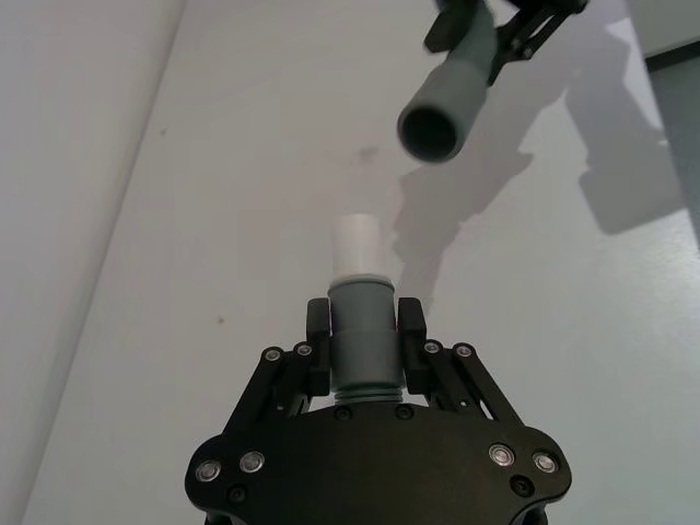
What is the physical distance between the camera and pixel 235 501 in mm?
90

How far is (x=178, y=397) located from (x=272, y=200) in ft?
0.598

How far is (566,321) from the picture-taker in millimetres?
258

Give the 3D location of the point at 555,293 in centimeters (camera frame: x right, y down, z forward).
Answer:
(12.9, 1.9, 26.7)

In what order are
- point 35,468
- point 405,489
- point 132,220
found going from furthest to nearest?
1. point 132,220
2. point 35,468
3. point 405,489

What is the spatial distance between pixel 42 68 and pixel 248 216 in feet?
0.920

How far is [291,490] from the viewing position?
0.297ft

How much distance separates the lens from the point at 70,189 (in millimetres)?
462

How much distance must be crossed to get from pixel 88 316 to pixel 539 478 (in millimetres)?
432

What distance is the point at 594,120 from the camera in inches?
12.11

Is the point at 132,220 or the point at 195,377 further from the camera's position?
the point at 132,220

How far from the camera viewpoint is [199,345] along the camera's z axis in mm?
351

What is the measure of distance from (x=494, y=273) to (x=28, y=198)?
0.443 metres

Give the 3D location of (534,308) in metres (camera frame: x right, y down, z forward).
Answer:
(0.116, 0.028, 0.268)

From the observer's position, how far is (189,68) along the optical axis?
1.752 ft

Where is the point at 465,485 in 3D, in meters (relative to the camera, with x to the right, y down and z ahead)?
(0.025, 0.047, 0.091)

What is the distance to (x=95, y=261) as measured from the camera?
0.469 m

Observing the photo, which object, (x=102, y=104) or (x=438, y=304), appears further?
(x=102, y=104)

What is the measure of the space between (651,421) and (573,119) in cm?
20.9

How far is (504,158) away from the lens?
0.320 meters

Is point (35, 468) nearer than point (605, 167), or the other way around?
point (605, 167)

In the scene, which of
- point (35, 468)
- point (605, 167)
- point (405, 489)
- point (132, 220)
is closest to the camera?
point (405, 489)

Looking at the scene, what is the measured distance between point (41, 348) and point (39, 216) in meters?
0.132
